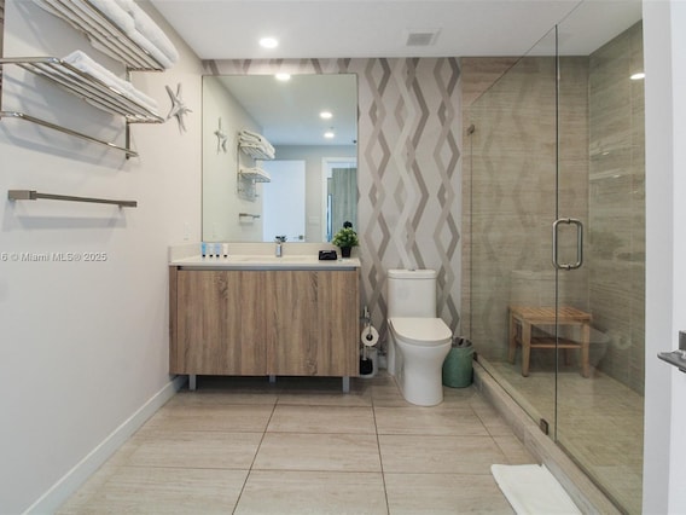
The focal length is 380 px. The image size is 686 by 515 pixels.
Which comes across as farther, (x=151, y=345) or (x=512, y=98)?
(x=512, y=98)

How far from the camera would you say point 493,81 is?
2.90 meters

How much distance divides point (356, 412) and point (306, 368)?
0.42 metres

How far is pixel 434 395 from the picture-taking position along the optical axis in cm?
236

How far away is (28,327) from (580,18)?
9.24 ft

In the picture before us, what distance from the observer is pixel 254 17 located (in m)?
2.28

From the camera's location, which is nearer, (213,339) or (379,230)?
(213,339)

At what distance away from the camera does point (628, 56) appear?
5.92 ft

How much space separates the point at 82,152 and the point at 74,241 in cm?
37

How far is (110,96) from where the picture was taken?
1.50 meters

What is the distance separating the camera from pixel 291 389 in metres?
2.56

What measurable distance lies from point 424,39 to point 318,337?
2.11 m

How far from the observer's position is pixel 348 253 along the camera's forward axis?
289cm

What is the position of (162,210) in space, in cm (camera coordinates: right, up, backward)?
(-109, 28, -226)

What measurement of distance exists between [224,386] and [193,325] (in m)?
0.51

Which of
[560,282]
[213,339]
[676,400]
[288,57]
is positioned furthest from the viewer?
[288,57]

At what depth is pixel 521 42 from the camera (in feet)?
8.67

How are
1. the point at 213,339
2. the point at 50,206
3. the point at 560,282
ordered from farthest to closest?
the point at 213,339 > the point at 560,282 > the point at 50,206

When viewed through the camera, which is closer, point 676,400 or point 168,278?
point 676,400

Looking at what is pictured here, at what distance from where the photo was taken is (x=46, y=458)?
1.40m

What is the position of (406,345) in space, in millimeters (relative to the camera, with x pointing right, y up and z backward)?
(384, -532, -2306)

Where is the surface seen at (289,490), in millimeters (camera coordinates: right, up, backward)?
(-223, -965, -1569)

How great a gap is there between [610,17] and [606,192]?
0.84 metres
